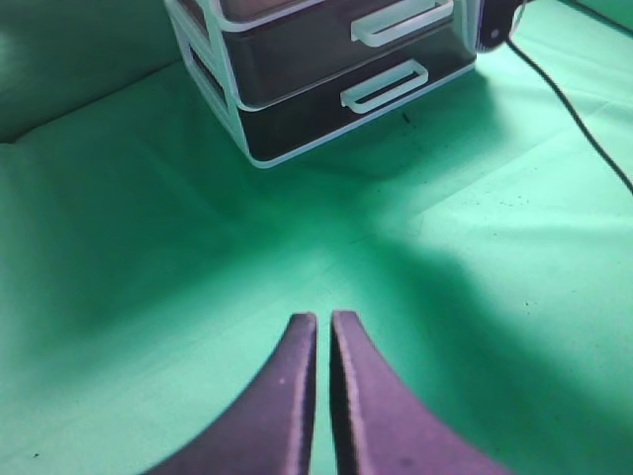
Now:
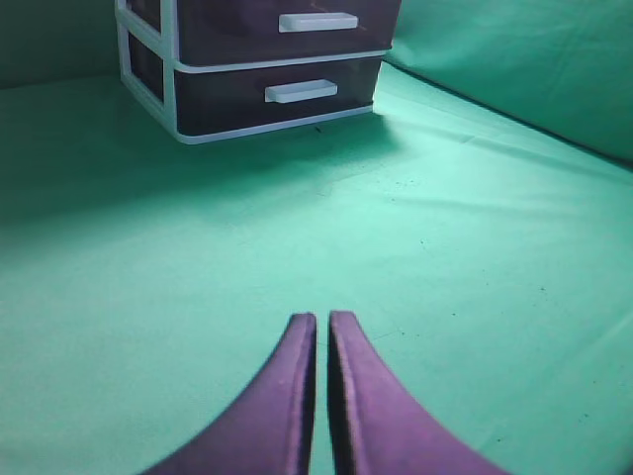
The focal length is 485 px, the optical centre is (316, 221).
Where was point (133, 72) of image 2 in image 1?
[196, 66]
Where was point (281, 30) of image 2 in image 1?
[353, 39]
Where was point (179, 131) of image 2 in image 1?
[251, 155]
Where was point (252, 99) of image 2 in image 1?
[327, 105]
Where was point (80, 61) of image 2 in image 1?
[141, 60]
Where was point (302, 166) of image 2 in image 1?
[387, 189]
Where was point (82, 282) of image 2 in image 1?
[181, 392]
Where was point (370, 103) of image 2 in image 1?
[472, 60]
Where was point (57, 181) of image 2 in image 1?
[143, 249]
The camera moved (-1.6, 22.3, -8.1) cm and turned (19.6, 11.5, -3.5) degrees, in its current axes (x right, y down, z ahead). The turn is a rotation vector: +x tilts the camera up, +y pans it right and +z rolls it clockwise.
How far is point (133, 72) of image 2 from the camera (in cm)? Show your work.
Match in image 1: (196, 66)
Lens distortion: small
With the camera's turn undone = (196, 66) rotated by (-19.6, -11.5, 3.5) degrees = (100, 223)
Parallax in y = 223 - 72 = 151 px
Pixels from centre = 223 - 221 = 2 px
Depth = (focal length * move down - pixels from centre * move ahead) / parallax = (485 * 22.3 - 2 * (-8.1)) / 151 = (10815.5 - (-16.2)) / 151 = 10831.7 / 151 = 71.7 cm
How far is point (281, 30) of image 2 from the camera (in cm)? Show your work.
Match in image 1: (353, 39)
Lens distortion: small
With the camera's turn undone = (353, 39) rotated by (-19.6, -11.5, 3.5) degrees = (261, 212)
Parallax in y = 212 - 30 = 182 px
Pixels from centre = 212 - 221 = -9 px
Depth = (focal length * move down - pixels from centre * move ahead) / parallax = (485 * 22.3 - (-9) * (-8.1)) / 182 = (10815.5 - 72.9) / 182 = 10742.6 / 182 = 59.0 cm
